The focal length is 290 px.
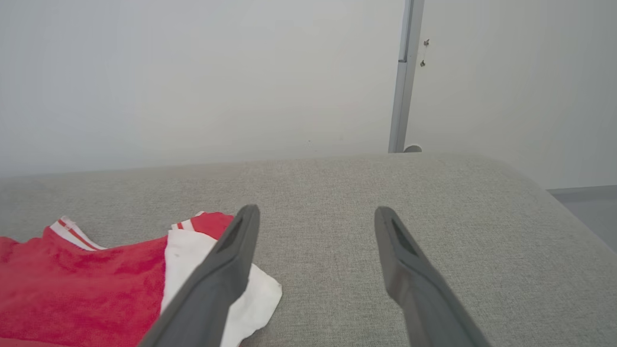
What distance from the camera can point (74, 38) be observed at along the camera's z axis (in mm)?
446

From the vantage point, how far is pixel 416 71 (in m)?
0.565

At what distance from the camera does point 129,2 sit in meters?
0.426

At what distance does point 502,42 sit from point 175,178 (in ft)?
2.029

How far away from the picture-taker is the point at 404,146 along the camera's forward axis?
637mm

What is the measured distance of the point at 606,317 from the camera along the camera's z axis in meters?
0.203

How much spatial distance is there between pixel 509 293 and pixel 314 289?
0.149 m

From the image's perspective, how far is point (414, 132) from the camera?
636 mm

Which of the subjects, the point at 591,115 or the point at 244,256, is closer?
the point at 244,256

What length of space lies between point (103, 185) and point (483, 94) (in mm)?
688

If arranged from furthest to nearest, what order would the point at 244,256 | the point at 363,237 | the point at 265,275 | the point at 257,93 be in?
1. the point at 257,93
2. the point at 363,237
3. the point at 265,275
4. the point at 244,256

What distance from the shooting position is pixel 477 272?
0.239 metres

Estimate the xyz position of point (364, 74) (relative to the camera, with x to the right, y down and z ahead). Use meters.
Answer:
(0.101, -0.176, 0.516)

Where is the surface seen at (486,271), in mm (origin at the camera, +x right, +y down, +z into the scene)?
(147, 81, 240)

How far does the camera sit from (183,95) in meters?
0.512

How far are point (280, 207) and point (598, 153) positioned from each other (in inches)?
33.42

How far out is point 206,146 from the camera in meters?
0.569

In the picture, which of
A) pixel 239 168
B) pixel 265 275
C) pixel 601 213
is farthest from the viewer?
pixel 601 213

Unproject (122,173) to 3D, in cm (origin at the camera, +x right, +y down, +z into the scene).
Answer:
(-26.2, 0.0, 41.2)

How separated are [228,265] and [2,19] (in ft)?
2.042

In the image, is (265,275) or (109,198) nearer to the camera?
(265,275)

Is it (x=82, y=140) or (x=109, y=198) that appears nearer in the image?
(x=109, y=198)

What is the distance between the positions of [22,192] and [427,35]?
67.9 centimetres
